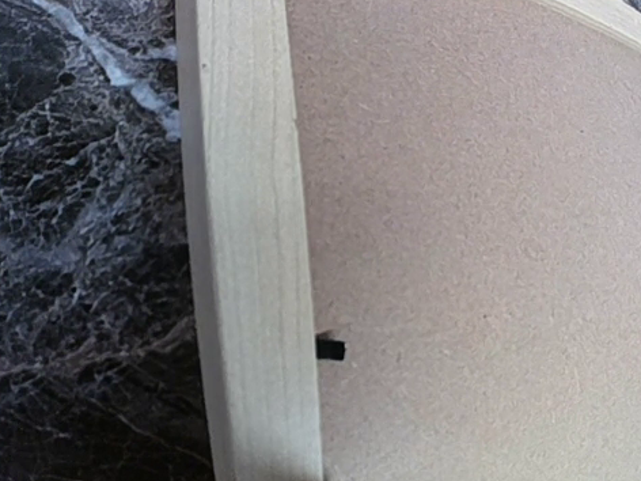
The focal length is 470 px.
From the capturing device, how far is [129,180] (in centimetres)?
9.5

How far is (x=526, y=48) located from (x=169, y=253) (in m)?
0.129

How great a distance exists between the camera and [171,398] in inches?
3.84

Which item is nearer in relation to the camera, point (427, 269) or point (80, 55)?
point (80, 55)

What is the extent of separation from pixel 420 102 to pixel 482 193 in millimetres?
30

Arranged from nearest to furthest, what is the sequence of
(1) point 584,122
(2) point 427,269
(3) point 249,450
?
(3) point 249,450, (2) point 427,269, (1) point 584,122

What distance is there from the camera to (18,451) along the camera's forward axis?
0.081 metres

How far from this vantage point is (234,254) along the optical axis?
8.2 cm

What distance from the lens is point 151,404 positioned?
0.313 ft

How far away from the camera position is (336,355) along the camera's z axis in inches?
3.93

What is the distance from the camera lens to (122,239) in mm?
94

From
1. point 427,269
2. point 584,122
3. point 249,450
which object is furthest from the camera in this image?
point 584,122

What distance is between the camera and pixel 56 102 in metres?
0.088

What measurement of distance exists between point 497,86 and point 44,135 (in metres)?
0.123

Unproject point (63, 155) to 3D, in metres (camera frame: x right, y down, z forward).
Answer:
(-0.055, -0.019, 0.089)

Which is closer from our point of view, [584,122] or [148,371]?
[148,371]

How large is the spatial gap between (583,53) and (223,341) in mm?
167

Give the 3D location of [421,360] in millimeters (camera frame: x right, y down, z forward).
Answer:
(25, 29, 112)

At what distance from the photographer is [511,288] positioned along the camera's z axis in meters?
0.126

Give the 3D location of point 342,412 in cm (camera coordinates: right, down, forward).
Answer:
(0.6, 3.9, 10.2)

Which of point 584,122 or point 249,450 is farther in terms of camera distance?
point 584,122

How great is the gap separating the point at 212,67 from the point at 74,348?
0.214ft

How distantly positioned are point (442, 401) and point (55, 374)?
0.309 ft
